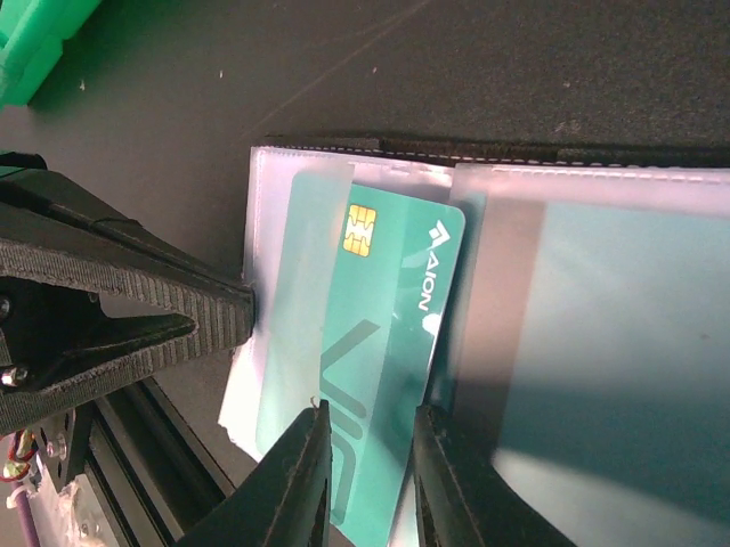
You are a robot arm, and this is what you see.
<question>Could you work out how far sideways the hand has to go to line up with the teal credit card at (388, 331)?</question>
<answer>Right: 0.003 meters</answer>
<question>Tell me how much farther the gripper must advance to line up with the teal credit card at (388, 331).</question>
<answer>0.013 meters</answer>
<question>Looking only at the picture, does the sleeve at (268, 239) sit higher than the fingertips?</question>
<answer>Yes</answer>
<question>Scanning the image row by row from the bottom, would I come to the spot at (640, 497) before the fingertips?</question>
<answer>Yes</answer>
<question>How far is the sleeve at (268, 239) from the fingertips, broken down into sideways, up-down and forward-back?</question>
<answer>Left: 0.030 meters; up: 0.024 meters; forward: 0.049 meters</answer>
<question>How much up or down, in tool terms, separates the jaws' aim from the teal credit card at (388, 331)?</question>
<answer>Up: 0.017 meters</answer>
